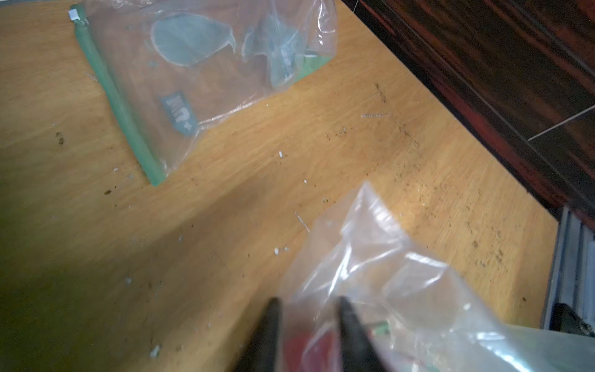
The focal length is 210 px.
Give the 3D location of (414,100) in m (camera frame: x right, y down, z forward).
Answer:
(0.211, -0.155, 0.397)

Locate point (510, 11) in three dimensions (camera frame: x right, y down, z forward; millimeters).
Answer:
(330, -265, 334)

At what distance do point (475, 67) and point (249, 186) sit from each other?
18.47 inches

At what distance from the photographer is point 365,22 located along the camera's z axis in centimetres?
49.2

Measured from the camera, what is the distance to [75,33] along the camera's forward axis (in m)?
0.236

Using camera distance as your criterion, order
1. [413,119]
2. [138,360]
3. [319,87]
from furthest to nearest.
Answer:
[413,119] → [319,87] → [138,360]

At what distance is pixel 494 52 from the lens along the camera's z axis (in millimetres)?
368

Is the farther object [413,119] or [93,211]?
[413,119]

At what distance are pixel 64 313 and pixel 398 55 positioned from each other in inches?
24.89

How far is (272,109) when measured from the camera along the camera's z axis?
0.285m

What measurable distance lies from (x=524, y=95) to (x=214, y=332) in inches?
22.49

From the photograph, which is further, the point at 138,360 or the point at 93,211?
the point at 93,211

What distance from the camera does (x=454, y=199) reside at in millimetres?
328

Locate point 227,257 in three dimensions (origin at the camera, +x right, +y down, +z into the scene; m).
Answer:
(-0.073, 0.063, 0.201)

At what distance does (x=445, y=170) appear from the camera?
1.143 ft

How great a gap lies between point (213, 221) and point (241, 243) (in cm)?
3.5

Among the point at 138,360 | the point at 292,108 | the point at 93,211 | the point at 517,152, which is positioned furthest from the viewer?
the point at 517,152

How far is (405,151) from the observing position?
0.335 meters

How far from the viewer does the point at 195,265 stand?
0.625 ft

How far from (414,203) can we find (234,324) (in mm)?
265

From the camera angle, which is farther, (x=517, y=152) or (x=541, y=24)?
(x=517, y=152)

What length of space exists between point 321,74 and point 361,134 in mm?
117

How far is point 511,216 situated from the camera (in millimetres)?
355
